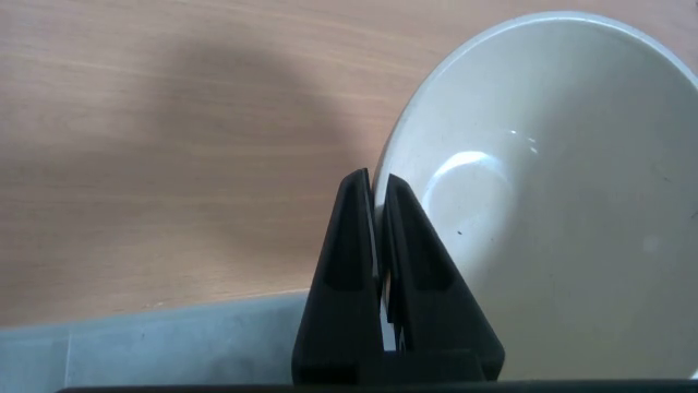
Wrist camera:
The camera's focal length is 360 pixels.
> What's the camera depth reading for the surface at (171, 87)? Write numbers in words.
Twenty-one centimetres.
